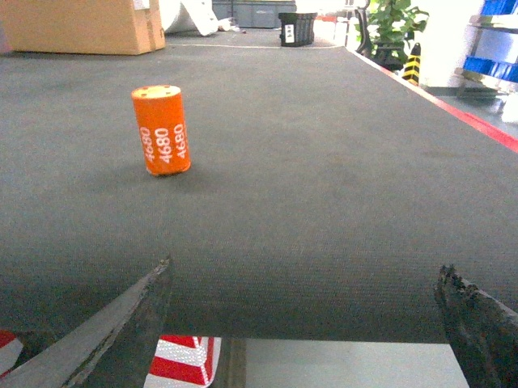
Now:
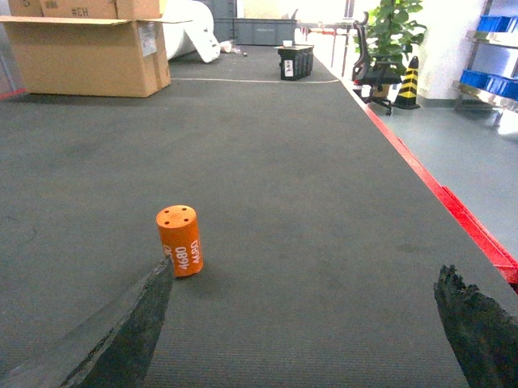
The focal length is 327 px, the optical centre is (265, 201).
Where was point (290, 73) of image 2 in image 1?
[291, 39]
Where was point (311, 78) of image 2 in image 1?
[313, 45]
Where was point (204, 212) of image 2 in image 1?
[195, 127]
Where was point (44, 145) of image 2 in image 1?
[20, 84]
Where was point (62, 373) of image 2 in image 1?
on the gripper
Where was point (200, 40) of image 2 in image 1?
[197, 13]
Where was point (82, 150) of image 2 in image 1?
[62, 88]
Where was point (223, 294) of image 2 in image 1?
[214, 189]
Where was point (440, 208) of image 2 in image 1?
[466, 128]
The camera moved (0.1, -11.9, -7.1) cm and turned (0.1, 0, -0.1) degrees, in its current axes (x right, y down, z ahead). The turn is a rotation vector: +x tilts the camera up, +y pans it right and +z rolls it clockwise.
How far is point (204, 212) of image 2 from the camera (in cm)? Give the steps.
Same point in image 1: (195, 127)
Lens distortion: small
Without the rotation = (195, 127) rotated by (-0.1, 0, 0.1) degrees = (195, 127)
Parallax in y = 127 - 212 = -85 px
Pixels from centre = 127 - 201 = -74 px
Depth = (focal length * move down - pixels from centre * move ahead) / parallax = (327 * (-11.9) - (-74) * (-7.1)) / (-85) = (-3891.3 - 525.4) / (-85) = -4416.7 / (-85) = 52.0 cm
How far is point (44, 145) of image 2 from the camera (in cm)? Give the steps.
Same point in image 1: (20, 84)
Lens distortion: small
Without the rotation = (20, 84) rotated by (-0.1, 0, 0.1) degrees = (20, 84)
Parallax in y = 84 - 145 = -61 px
Pixels from centre = 84 - 201 = -117 px
Depth = (focal length * move down - pixels from centre * move ahead) / parallax = (327 * (-11.9) - (-117) * (-7.1)) / (-61) = (-3891.3 - 830.7) / (-61) = -4722 / (-61) = 77.4 cm
